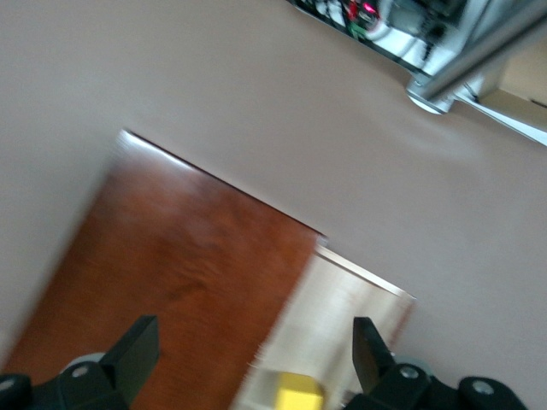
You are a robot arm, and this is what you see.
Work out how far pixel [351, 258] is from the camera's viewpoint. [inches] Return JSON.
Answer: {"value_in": 23.3}
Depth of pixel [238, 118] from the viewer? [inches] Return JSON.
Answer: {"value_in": 23.2}
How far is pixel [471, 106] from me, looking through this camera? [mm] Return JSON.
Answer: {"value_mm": 603}
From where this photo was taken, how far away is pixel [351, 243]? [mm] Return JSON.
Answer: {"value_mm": 593}
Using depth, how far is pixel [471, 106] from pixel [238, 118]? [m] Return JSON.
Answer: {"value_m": 0.426}
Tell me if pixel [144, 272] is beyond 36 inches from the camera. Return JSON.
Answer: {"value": false}
